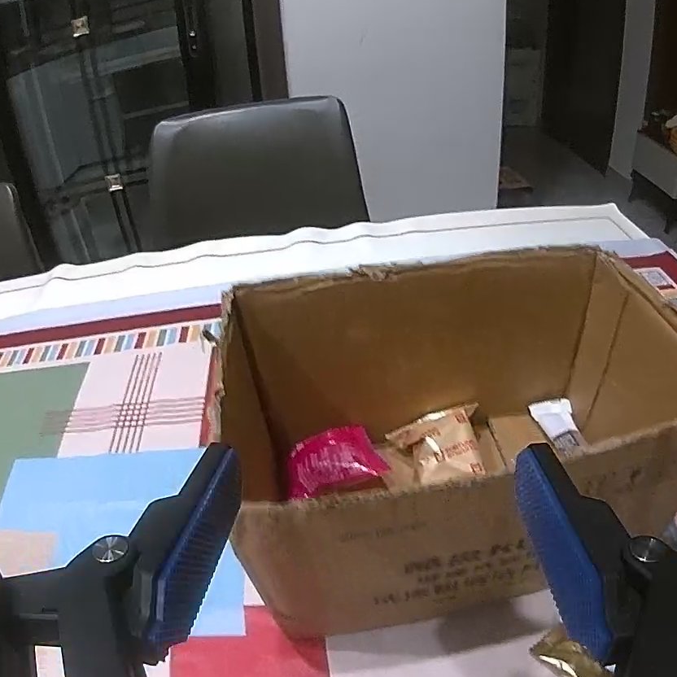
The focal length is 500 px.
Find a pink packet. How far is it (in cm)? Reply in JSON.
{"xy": [332, 460], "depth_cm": 30.2}
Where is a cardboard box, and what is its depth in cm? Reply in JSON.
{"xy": [373, 347], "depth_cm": 30.4}
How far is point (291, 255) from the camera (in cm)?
59.1
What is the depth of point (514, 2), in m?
2.924
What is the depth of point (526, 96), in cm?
318.1
